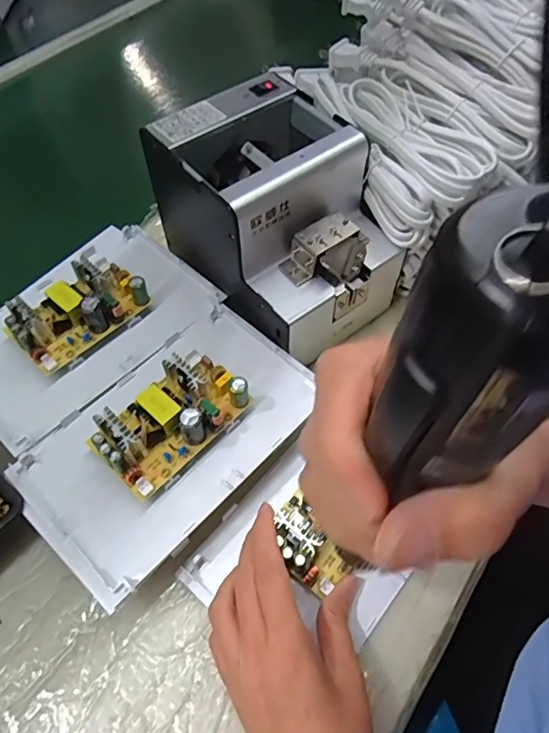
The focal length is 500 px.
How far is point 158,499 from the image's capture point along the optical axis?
1.055 feet

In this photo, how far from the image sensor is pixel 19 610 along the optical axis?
12.69 inches

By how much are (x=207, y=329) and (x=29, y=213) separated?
100.0 centimetres

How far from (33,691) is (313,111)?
444mm

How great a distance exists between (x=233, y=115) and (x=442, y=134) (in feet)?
0.532

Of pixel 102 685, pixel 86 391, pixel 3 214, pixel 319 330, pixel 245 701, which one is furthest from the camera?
pixel 3 214

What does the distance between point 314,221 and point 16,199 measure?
1021 millimetres

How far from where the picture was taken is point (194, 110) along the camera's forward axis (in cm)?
38.3

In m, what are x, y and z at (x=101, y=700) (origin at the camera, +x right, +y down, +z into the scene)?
(-0.103, 0.199, 0.295)

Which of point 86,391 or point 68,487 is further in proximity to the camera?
point 86,391

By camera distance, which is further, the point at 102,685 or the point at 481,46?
the point at 481,46

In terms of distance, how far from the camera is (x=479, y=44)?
0.391 m

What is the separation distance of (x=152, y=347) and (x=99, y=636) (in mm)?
200

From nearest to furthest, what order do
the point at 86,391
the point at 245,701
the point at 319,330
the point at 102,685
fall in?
the point at 245,701
the point at 102,685
the point at 86,391
the point at 319,330

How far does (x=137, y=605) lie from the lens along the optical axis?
12.81 inches

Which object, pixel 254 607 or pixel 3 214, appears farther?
pixel 3 214

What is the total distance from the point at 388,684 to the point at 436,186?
0.330 m

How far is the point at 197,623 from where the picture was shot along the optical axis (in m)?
0.318

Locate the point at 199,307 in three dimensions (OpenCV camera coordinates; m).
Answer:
(-0.061, -0.048, 0.408)

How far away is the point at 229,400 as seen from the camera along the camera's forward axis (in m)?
0.348

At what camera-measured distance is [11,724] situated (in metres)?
0.289

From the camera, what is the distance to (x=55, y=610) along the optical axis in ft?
1.058

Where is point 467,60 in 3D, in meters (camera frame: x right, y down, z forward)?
(0.155, -0.246, 0.404)
